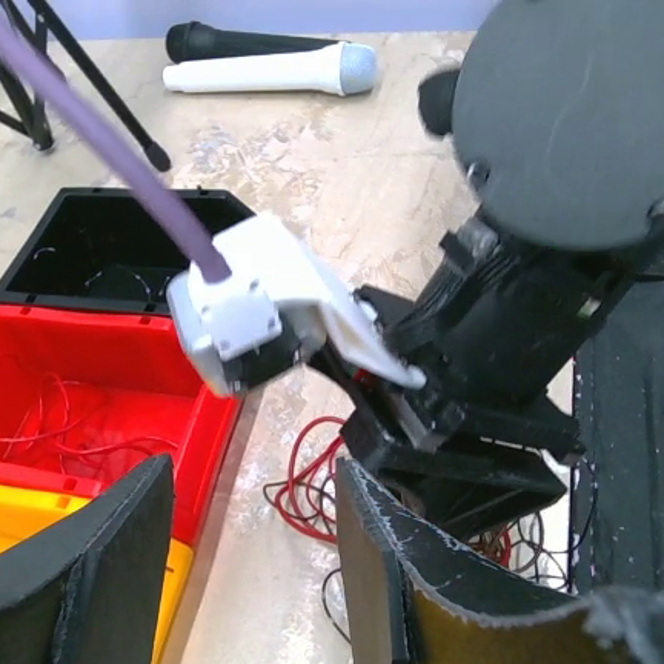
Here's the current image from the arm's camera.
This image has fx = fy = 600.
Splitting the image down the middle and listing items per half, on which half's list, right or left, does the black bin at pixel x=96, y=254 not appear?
Right.
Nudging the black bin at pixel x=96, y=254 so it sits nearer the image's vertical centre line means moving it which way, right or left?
Right.
